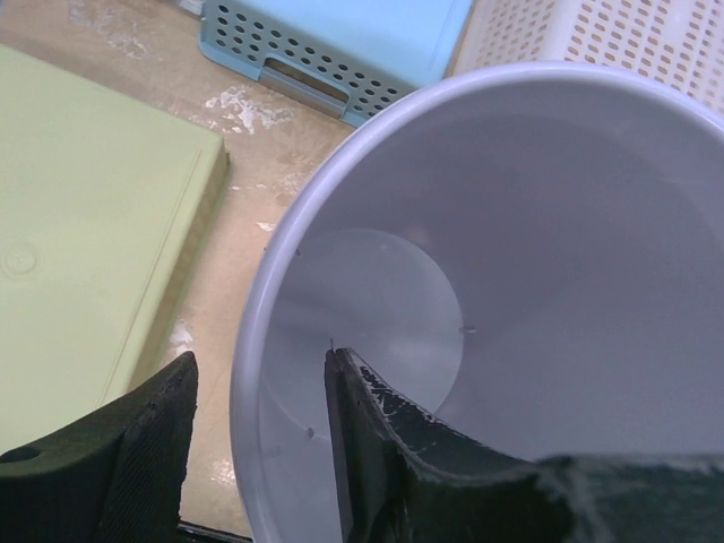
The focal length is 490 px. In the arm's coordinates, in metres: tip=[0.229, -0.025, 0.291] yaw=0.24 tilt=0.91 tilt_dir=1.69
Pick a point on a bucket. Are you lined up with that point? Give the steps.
Bucket: pixel (617, 289)
Going straight down, the gripper lands at: (268, 356)
Error right in the picture ~ 0.208 m
Error up in the picture ~ 0.027 m
Picture right, in the arm's axes = (cos(yaw), sin(yaw)) = (cos(0.24), sin(0.24)) = (0.971, 0.238)
Picture up, in the arm's axes = (-sin(yaw), cos(yaw)) = (-0.238, 0.971)
Move = error right * picture right + error up * picture up = 0.208 * (0.971, 0.238) + 0.027 * (-0.238, 0.971) = (0.196, 0.076) m
Goal = tip + move = (0.229, -0.025) + (0.196, 0.076) = (0.425, 0.051) m
Distance to move = sqrt(0.196**2 + 0.076**2) = 0.210 m
Lined up (within 0.02 m)? 0.210 >= 0.02, so no
